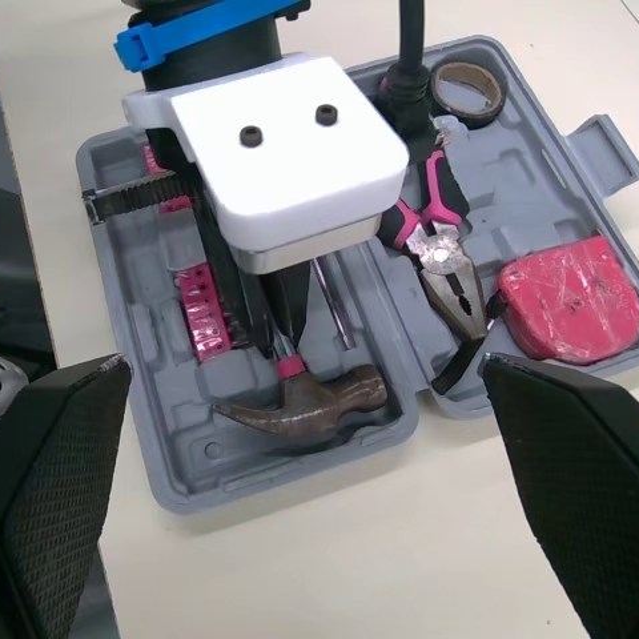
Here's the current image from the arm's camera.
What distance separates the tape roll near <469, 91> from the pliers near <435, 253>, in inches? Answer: Approx. 4.3 inches
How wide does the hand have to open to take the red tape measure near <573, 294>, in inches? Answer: Approx. 2.4 inches
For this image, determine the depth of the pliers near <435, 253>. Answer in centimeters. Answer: Approx. 25.2 centimeters
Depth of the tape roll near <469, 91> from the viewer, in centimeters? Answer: Approx. 29.1 centimeters
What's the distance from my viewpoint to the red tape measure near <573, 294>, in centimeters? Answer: Approx. 23.8 centimeters
